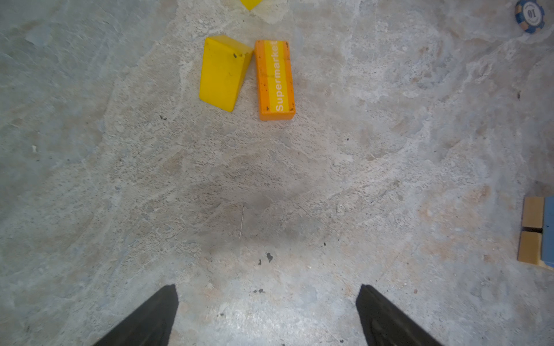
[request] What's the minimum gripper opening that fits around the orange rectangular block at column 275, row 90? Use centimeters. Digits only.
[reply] 2.8
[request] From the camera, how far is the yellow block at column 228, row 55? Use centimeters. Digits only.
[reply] 13.8
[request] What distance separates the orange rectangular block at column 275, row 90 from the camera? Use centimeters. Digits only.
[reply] 15.6
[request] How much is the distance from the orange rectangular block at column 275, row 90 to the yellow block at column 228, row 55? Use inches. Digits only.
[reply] 1.7
